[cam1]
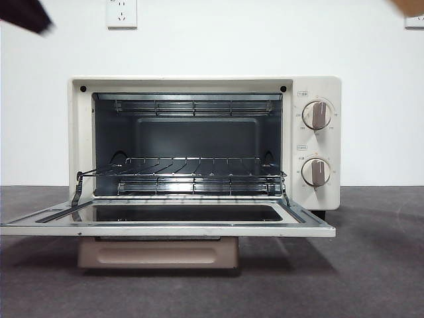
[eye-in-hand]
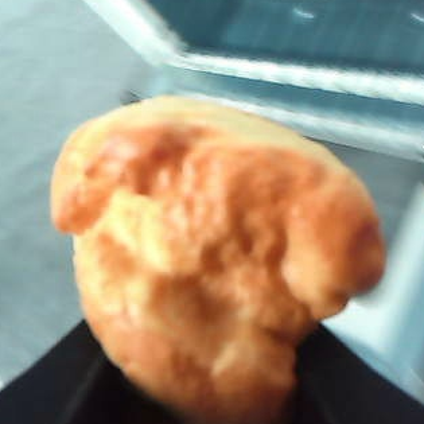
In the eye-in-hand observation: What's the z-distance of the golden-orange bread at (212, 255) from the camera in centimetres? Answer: 7.9 cm
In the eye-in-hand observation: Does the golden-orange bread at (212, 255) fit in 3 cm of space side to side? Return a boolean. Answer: false
